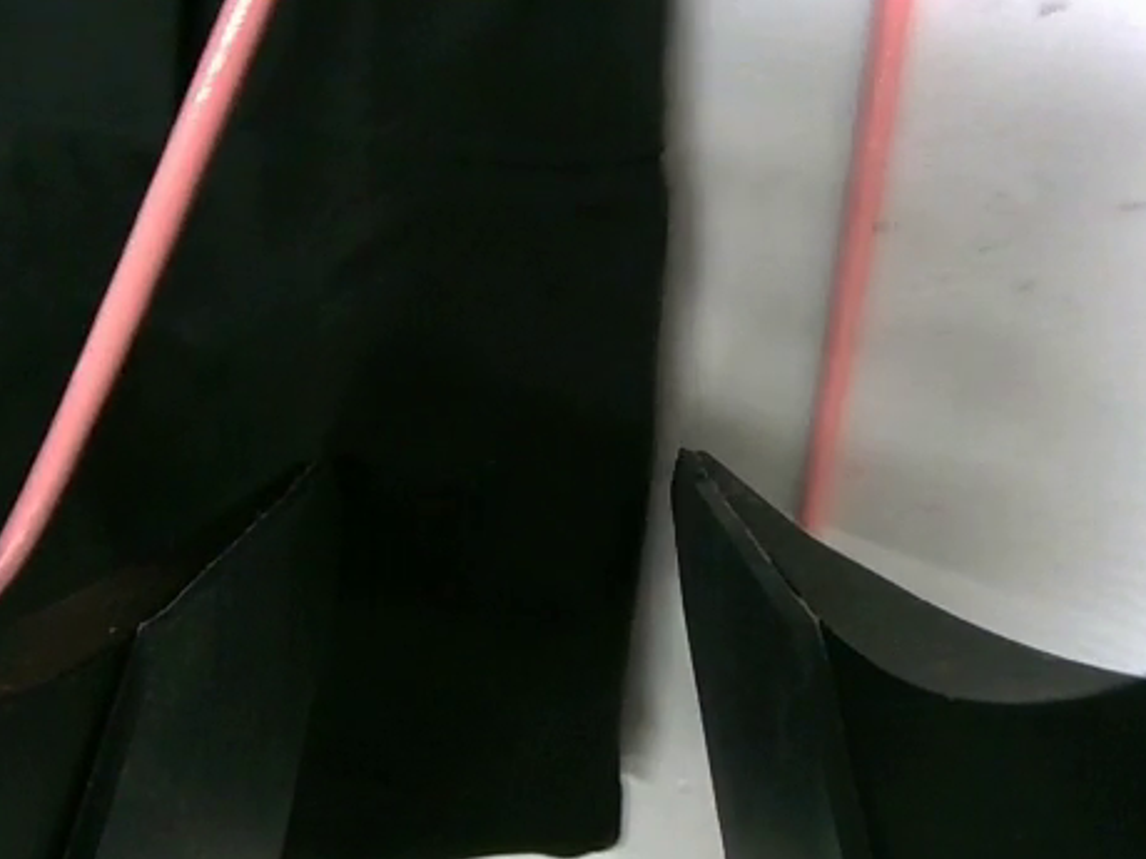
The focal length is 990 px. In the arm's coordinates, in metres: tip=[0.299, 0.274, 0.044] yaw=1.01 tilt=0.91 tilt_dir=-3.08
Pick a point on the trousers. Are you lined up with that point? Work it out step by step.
Trousers: pixel (462, 240)
Going straight down, the gripper lands at: (506, 475)
Offset right in the picture ≈ -0.001 m
Offset up in the picture ≈ 0.036 m
Picture right, in the arm's axes = (cos(yaw), sin(yaw)) = (cos(1.01), sin(1.01)) = (0.532, 0.847)
Picture up, in the arm's axes = (-sin(yaw), cos(yaw)) = (-0.847, 0.532)
Move = offset right * picture right + offset up * picture up = -0.001 * (0.532, 0.847) + 0.036 * (-0.847, 0.532) = (-0.031, 0.018) m
Target = tip + move = (0.299, 0.274) + (-0.031, 0.018) = (0.268, 0.292) m
Length of the move = sqrt((-0.031)^2 + 0.018^2) = 0.036 m
Lined up (within 0.02 m)? 0.036 >= 0.02, so no
